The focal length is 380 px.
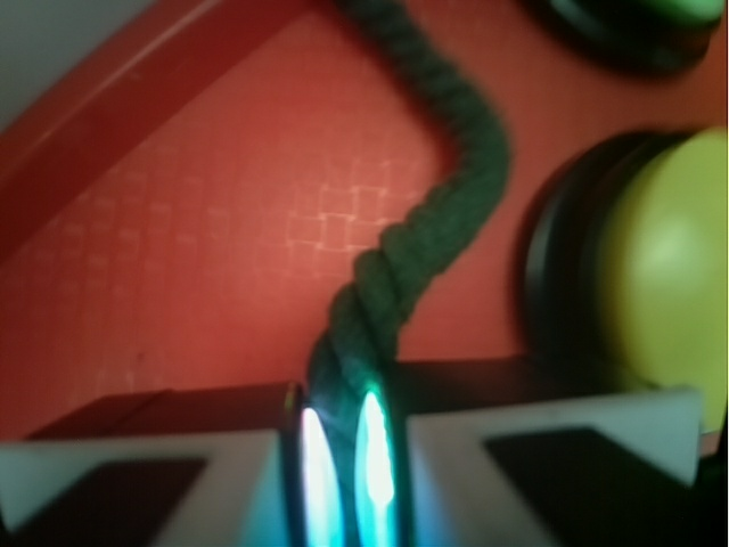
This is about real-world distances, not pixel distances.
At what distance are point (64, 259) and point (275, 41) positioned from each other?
97 millimetres

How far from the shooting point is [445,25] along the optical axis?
0.395 ft

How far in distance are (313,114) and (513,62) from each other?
0.07 metres

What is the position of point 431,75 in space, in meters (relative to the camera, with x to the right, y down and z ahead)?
(0.027, -0.066, 0.119)

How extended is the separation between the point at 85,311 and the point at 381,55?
0.413ft

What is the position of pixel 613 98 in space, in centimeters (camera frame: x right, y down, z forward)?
(9.4, -6.4, 12.4)

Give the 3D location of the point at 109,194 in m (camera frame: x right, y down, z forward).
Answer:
(-0.075, -0.027, 0.115)

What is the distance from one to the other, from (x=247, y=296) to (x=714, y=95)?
0.19 meters

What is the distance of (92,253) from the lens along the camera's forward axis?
4.51 inches

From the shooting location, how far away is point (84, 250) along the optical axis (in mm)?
114

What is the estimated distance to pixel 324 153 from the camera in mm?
120

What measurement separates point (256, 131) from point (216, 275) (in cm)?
4.7

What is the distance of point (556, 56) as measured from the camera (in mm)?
123

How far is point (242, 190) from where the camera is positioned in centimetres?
11.8

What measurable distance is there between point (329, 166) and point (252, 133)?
0.03m

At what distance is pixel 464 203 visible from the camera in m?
0.12

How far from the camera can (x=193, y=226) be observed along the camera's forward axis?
0.12m

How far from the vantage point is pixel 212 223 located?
0.385 ft
